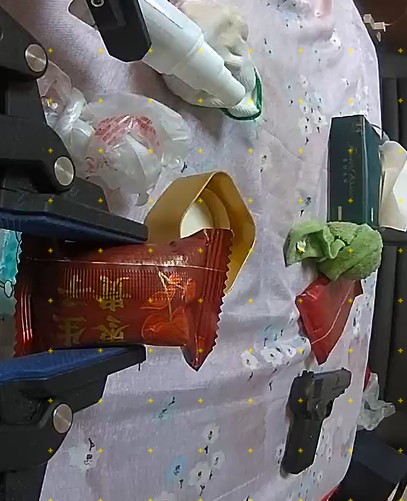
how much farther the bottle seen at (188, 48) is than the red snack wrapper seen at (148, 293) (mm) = 53
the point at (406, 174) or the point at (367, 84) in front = point at (406, 174)
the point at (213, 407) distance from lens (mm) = 265
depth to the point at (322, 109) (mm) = 421
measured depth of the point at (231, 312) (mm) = 274
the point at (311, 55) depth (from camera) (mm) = 407
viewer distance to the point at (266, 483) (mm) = 326
